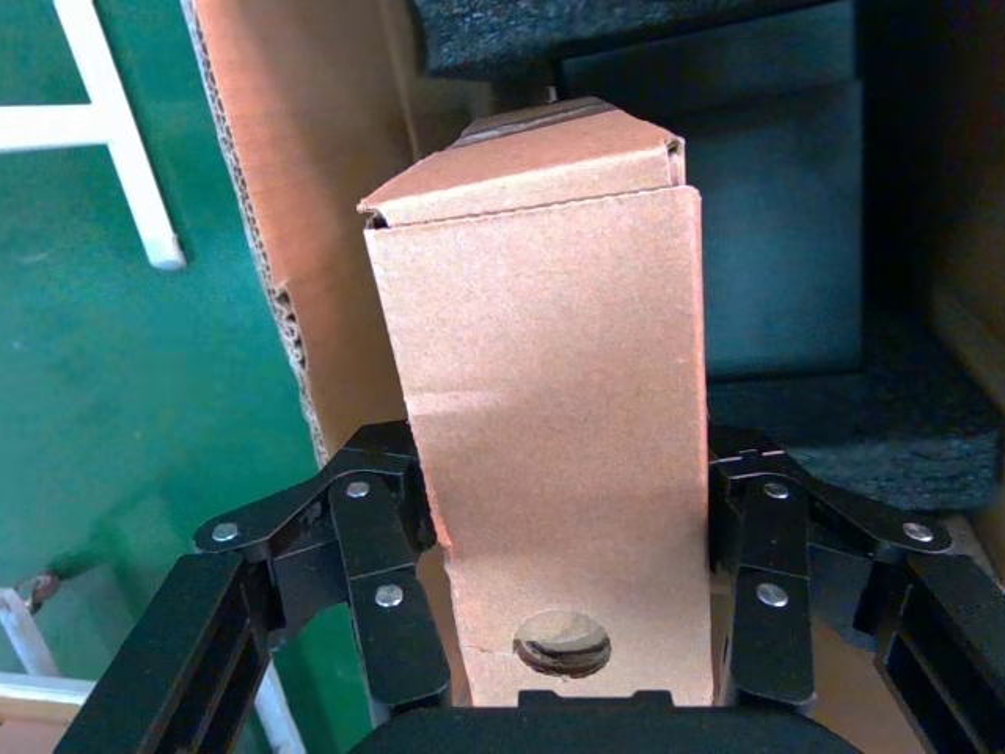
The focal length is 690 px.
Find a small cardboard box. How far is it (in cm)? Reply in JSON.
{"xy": [536, 228], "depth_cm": 11.1}
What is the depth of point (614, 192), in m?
0.107
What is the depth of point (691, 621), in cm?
14.1
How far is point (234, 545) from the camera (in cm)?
11.0
